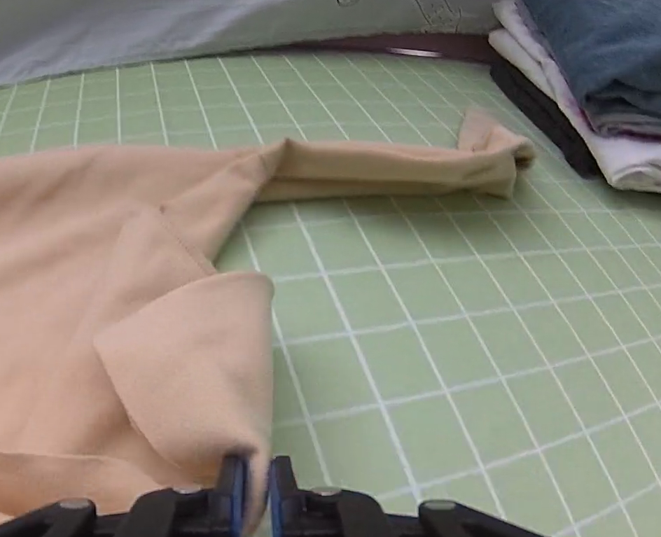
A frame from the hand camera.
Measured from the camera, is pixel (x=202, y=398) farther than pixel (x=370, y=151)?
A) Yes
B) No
B

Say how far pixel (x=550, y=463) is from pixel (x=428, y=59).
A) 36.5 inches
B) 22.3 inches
B

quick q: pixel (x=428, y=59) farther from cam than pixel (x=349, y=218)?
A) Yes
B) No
A

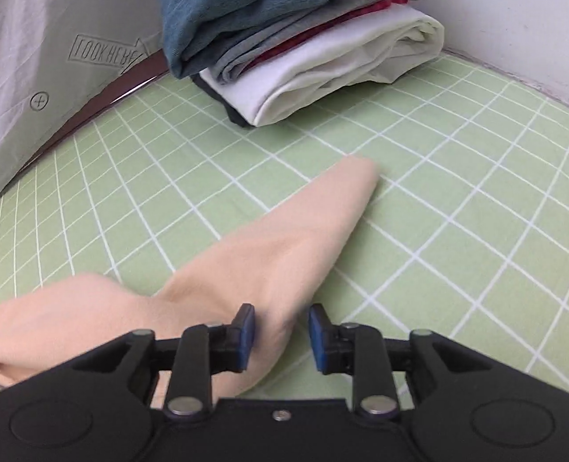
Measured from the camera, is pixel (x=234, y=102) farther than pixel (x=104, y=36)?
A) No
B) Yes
A

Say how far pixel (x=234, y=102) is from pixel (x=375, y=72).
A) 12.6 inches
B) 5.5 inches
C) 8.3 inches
B

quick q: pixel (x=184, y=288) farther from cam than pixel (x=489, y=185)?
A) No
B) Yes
A

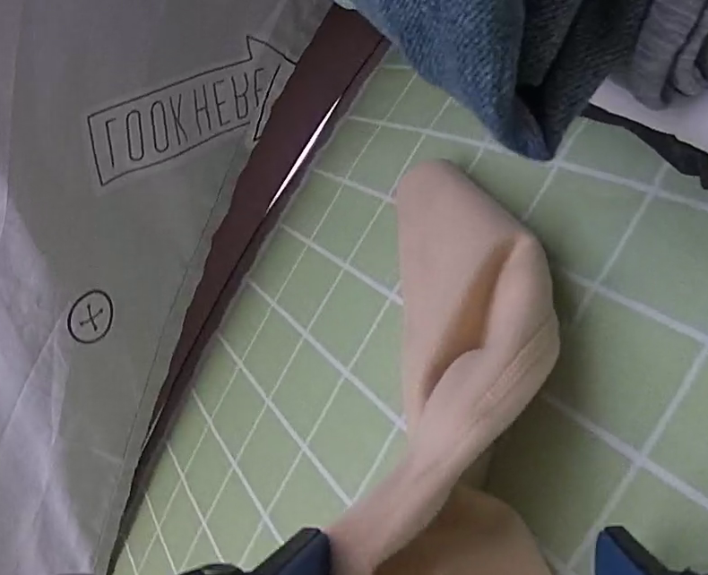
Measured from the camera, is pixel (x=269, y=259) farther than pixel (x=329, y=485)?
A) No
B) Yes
B

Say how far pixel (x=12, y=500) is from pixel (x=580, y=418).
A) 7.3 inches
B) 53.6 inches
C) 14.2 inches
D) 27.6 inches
C

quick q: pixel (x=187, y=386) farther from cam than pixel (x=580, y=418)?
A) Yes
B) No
A

